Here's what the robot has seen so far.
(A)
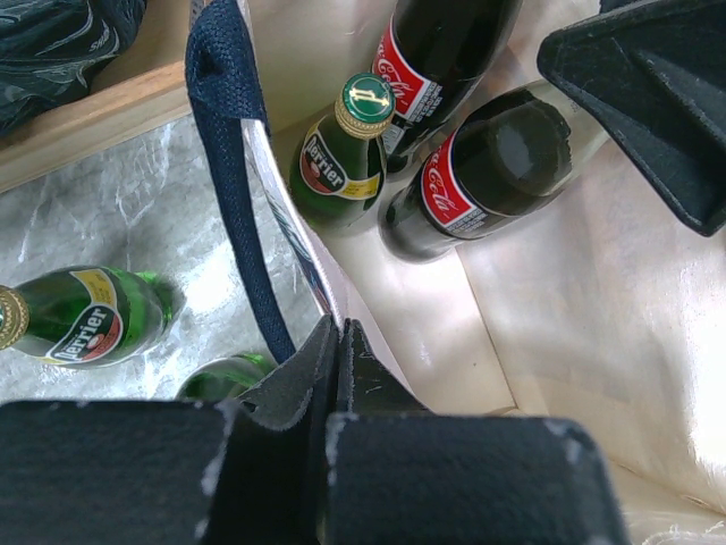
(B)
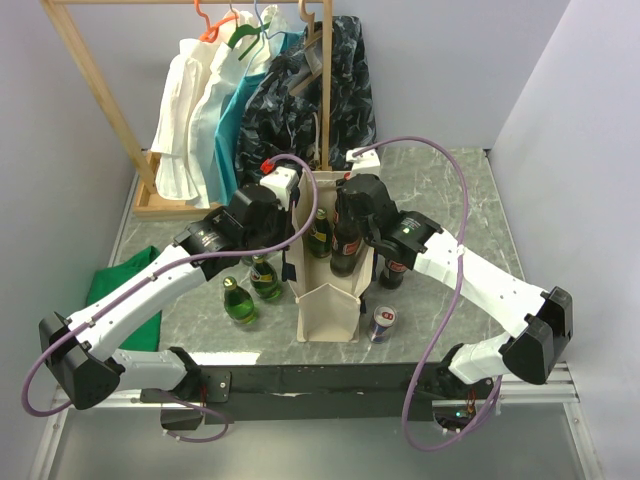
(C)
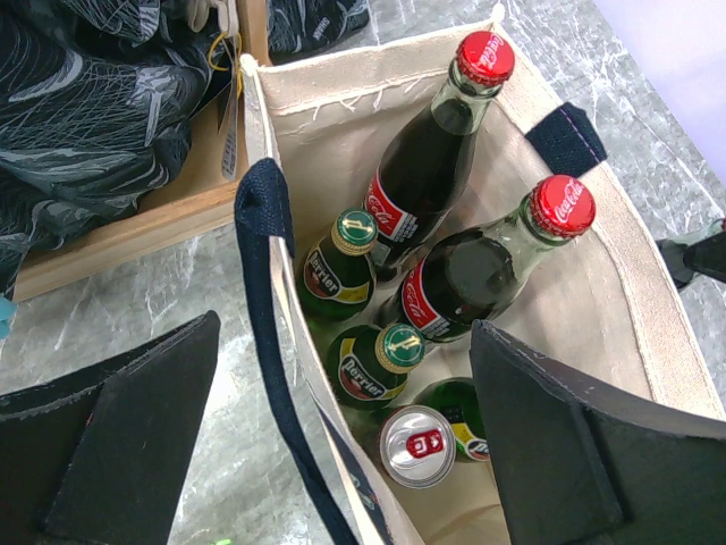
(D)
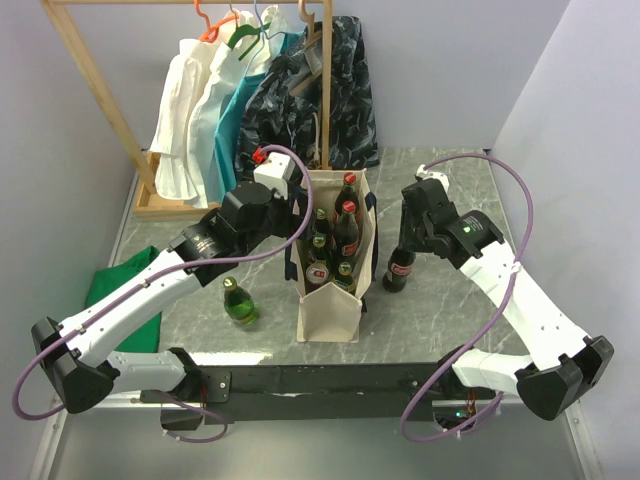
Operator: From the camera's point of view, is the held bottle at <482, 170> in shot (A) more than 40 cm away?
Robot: no
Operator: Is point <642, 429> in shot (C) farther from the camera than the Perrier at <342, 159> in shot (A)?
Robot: no
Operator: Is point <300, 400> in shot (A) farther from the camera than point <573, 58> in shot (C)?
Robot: no
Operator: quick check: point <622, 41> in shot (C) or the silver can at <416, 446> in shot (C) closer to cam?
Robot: silver can at <416, 446> in shot (C)
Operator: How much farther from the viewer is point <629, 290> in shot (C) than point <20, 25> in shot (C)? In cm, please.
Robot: 7.1
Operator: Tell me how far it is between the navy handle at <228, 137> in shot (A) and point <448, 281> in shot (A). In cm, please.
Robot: 29.0
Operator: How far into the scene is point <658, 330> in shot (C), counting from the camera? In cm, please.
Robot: 22.1
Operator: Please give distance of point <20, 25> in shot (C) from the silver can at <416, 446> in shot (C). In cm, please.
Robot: 29.0
